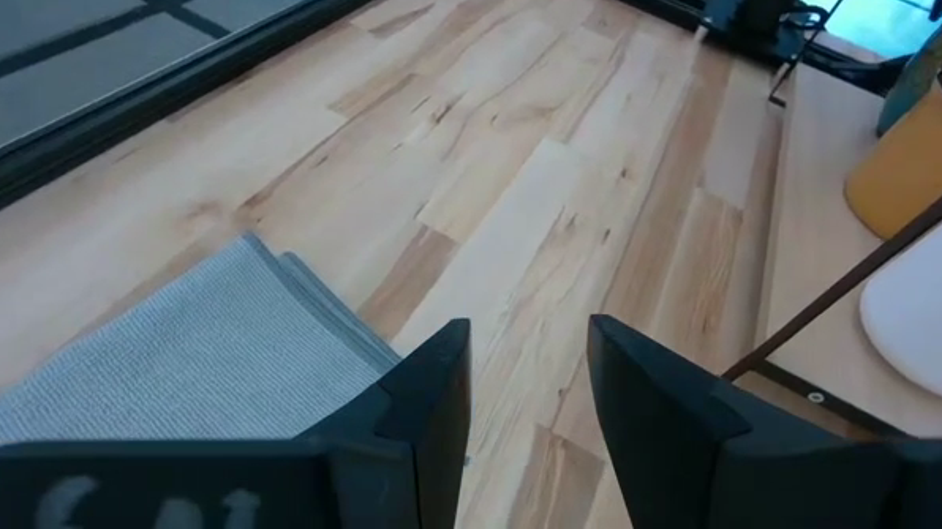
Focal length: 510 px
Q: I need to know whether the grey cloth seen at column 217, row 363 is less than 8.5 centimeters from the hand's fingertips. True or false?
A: false
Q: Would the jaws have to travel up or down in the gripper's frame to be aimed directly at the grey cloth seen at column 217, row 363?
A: down
